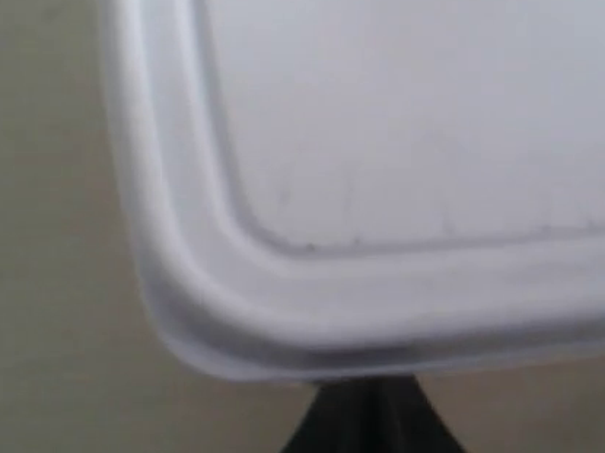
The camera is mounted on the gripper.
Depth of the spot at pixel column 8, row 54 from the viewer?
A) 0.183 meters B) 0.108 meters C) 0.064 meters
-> A) 0.183 meters
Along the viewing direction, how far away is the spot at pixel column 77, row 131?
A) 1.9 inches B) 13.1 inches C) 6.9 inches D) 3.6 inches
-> C) 6.9 inches
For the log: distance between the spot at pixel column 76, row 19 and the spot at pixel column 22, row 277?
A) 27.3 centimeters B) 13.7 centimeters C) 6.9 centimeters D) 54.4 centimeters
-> C) 6.9 centimeters
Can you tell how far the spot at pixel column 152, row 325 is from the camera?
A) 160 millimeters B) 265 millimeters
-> A) 160 millimeters
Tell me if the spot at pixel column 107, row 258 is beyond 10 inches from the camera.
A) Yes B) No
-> B) No
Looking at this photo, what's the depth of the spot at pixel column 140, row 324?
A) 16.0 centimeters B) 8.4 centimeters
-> A) 16.0 centimeters
